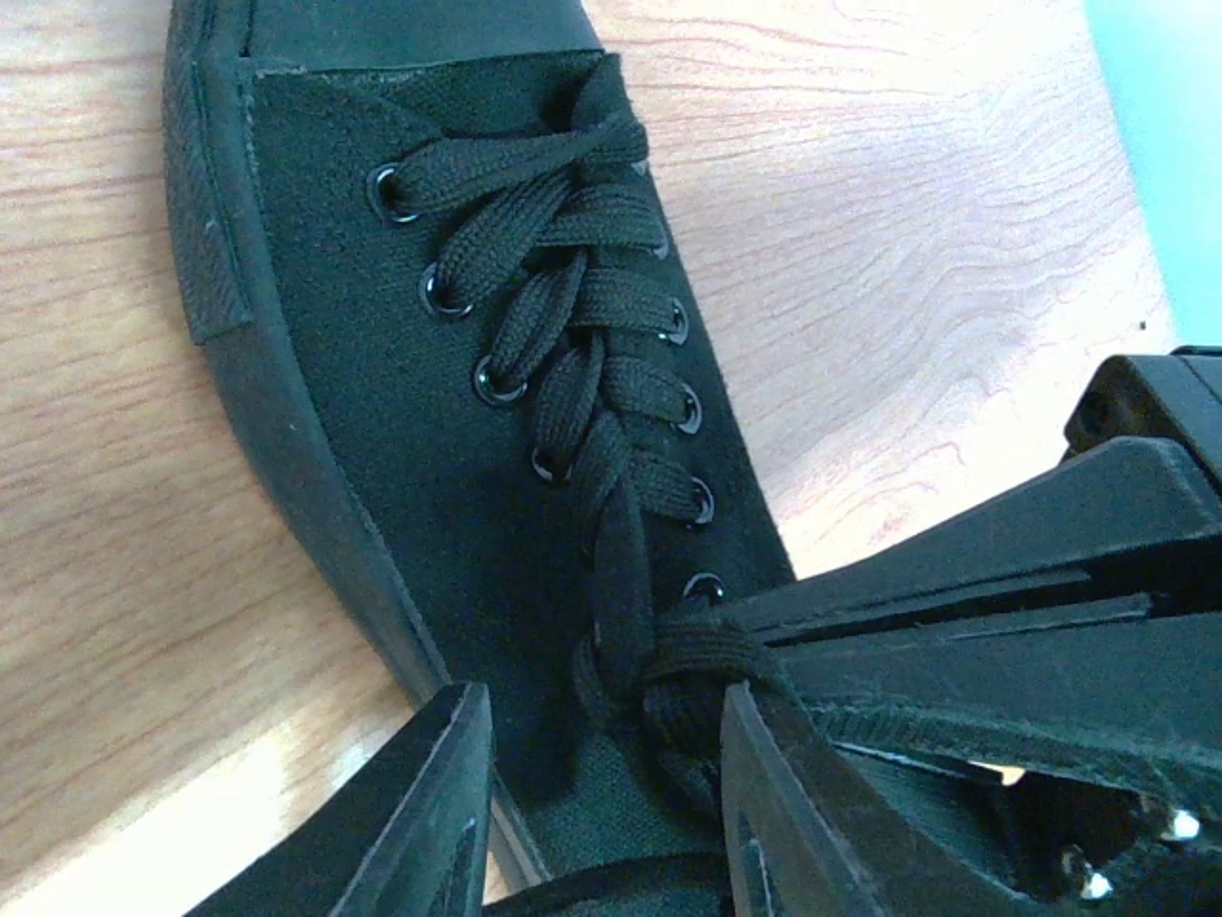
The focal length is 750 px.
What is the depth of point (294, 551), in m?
0.134
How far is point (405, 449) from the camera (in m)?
0.117
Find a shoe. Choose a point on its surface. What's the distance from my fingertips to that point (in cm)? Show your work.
Where the fingertips would meet: pixel (609, 731), depth ≈ 9.5 cm
Shoe: pixel (443, 314), depth ≈ 11.8 cm
Forward = object depth − fingertip depth = 11.8 − 9.5 = 2.3 cm
Right of the fingertips ≈ -2.6 cm
Down from the fingertips ≈ -5.8 cm
Straight-line distance = √(forward² + right² + down²) = √(2.3² + (-2.6)² + (-5.8)²) = 6.8 cm
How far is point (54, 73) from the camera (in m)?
0.120
